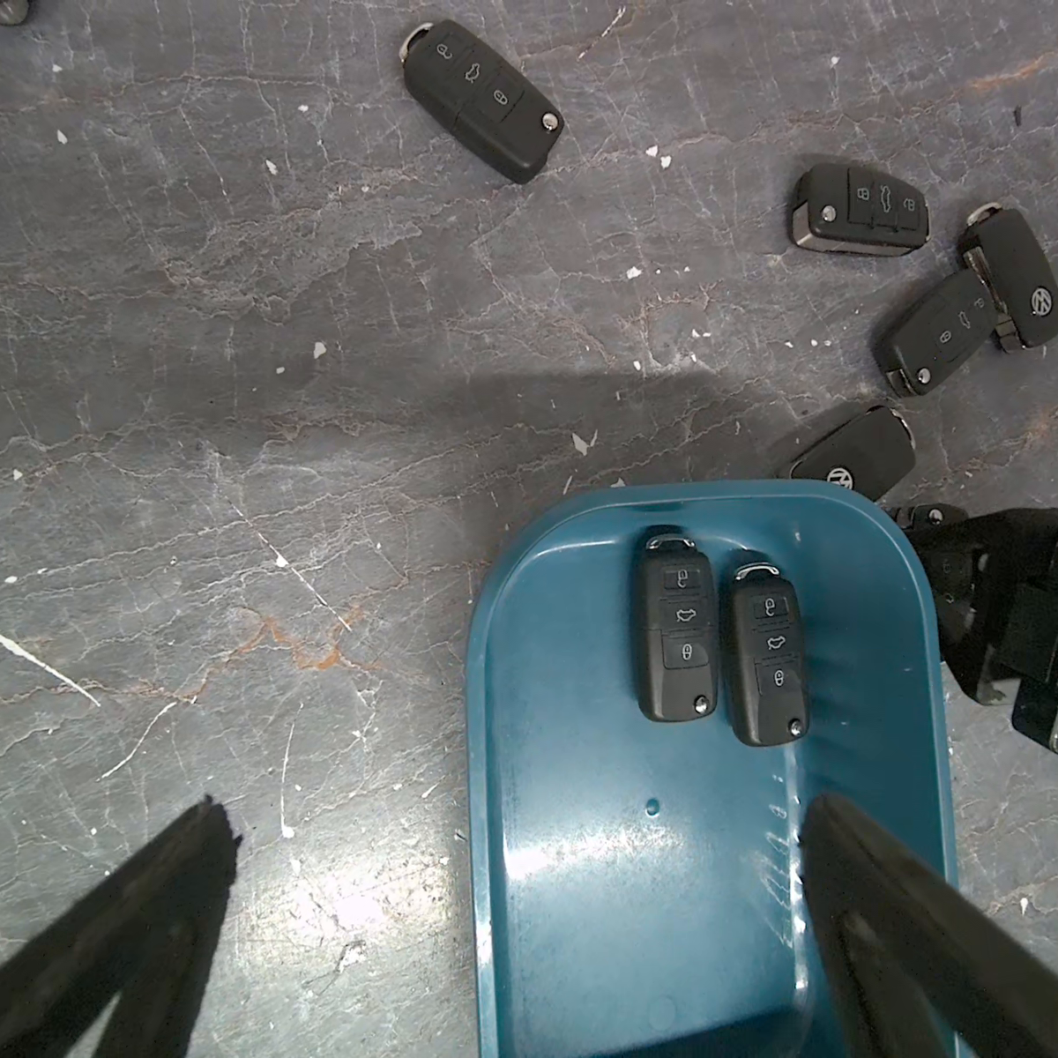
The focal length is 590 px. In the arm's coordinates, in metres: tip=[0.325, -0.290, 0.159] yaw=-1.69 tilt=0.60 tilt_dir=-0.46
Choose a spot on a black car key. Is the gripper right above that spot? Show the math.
Black car key: pixel (468, 85)
Spot straight below the gripper: (437, 680)
Gap right in the picture ≈ 0.008 m
Gap up in the picture ≈ 0.218 m
Picture right, in the arm's axes = (cos(yaw), sin(yaw)) = (cos(-1.69), sin(-1.69)) = (-0.119, -0.993)
Picture up, in the arm's axes = (-sin(yaw), cos(yaw)) = (0.993, -0.119)
Move = gap right · picture right + gap up · picture up = 0.008 · (-0.119, -0.993) + 0.218 · (0.993, -0.119) = (0.216, -0.034) m
New position = tip + move = (0.325, -0.290) + (0.216, -0.034) = (0.541, -0.324) m
Distance to move = √(0.216² + (-0.034)²) = 0.219 m
Lined up (within 0.02 m)? 0.219 ≥ 0.02, so no
